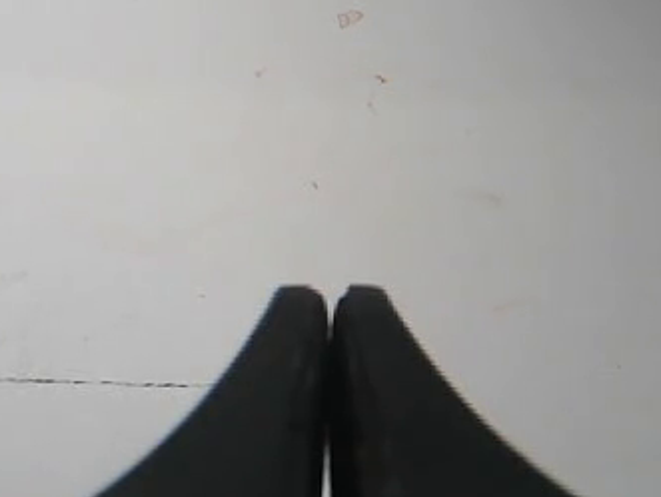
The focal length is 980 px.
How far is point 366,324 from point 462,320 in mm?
283

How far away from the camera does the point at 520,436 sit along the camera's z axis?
0.346 m

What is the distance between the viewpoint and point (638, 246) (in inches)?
16.83

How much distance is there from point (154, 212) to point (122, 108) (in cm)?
8.2

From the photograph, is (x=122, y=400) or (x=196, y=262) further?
(x=196, y=262)

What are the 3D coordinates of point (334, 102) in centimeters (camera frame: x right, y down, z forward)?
(0.2, -7.4, 49.5)

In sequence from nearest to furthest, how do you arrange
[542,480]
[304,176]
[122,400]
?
1. [542,480]
2. [122,400]
3. [304,176]

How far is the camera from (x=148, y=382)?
1.146ft

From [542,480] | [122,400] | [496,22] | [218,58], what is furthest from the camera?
[496,22]

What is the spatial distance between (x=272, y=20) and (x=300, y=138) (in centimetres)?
11.8

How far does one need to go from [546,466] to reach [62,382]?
166 mm

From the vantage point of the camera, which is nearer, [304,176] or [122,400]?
[122,400]

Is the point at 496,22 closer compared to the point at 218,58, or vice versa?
the point at 218,58

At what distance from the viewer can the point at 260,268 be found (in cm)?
39.7

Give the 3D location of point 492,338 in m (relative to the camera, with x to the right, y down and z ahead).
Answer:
(0.061, 0.033, 0.380)

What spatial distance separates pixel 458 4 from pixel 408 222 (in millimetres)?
216

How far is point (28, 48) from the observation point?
20.00 inches

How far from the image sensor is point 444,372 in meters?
0.364

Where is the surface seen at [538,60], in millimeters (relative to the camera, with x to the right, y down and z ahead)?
(116, -105, 544)

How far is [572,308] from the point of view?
1.297 ft

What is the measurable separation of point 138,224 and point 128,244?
0.013 meters

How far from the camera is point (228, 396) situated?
9.0 centimetres

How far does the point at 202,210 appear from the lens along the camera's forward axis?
42.2 cm
